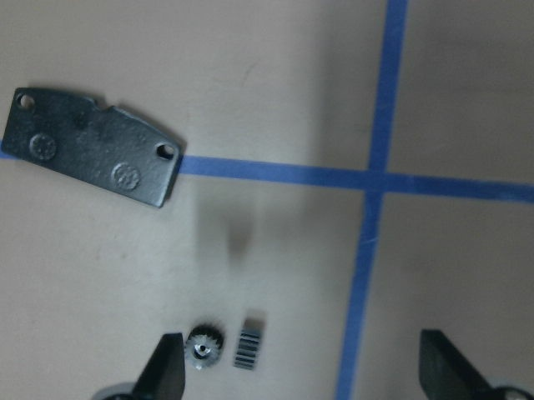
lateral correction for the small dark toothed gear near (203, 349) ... left
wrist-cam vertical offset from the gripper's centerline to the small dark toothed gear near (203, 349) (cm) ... 3 down
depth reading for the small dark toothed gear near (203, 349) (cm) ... 22
